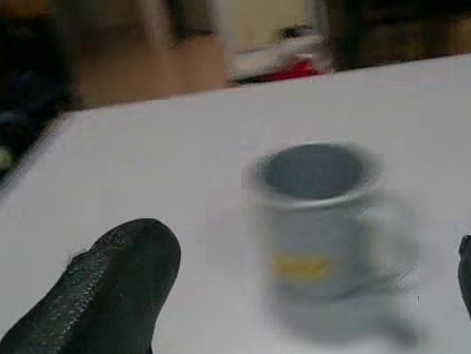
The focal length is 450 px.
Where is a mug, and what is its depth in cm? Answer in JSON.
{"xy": [334, 232], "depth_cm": 25.9}
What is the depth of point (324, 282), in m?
0.286
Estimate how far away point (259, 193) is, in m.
0.279
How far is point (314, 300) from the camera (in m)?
0.301
